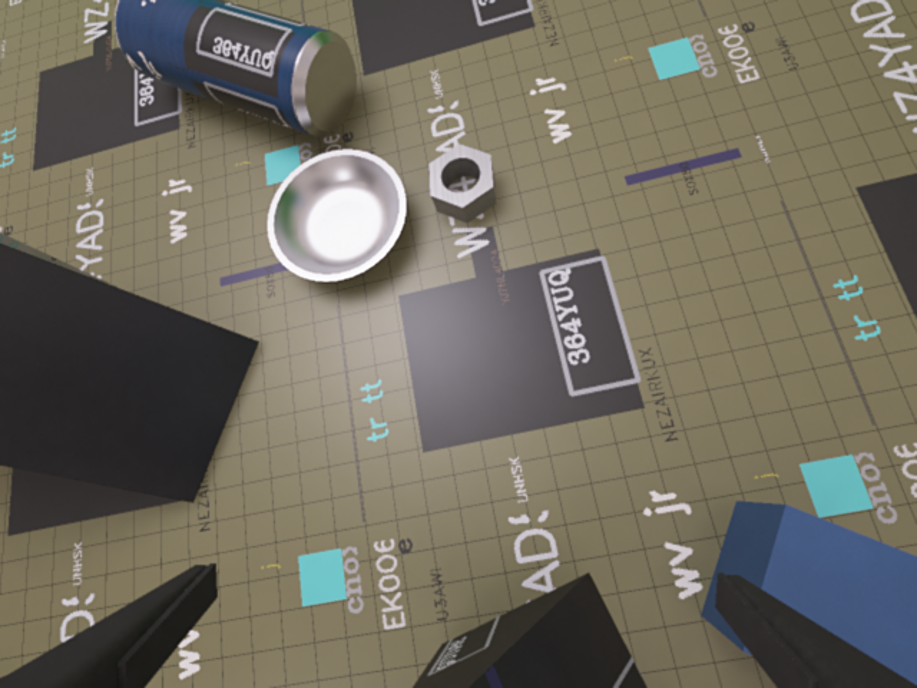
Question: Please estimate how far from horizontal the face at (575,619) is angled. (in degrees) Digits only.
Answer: 62

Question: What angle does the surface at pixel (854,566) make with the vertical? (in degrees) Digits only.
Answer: 90

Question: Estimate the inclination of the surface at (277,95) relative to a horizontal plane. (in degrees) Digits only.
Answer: 58

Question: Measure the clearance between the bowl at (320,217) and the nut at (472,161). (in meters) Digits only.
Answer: 0.013

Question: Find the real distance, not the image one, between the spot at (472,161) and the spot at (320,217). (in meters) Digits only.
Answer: 0.089

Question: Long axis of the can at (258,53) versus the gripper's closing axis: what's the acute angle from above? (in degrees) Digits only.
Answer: 25

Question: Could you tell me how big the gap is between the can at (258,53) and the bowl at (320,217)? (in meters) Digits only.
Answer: 0.015

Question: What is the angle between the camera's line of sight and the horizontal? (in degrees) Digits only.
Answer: 72

